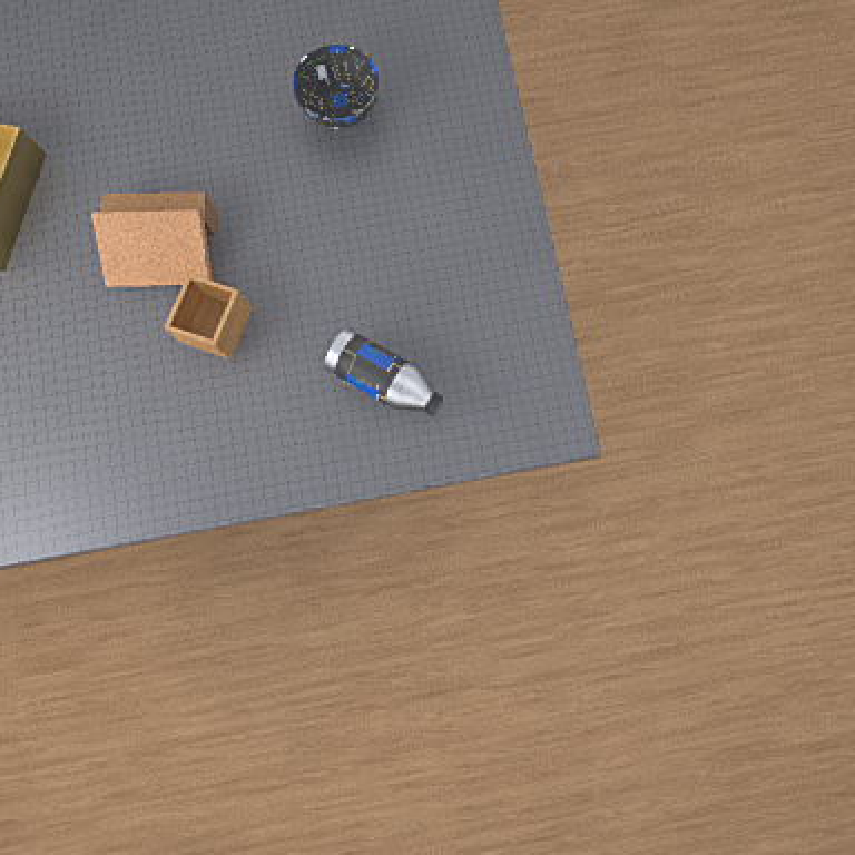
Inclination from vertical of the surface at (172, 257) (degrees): 57°
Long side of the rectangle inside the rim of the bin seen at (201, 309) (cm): 7 cm
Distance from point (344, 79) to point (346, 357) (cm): 43 cm
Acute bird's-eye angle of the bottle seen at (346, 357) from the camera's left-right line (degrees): 31°
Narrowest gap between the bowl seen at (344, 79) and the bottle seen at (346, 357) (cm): 29 cm
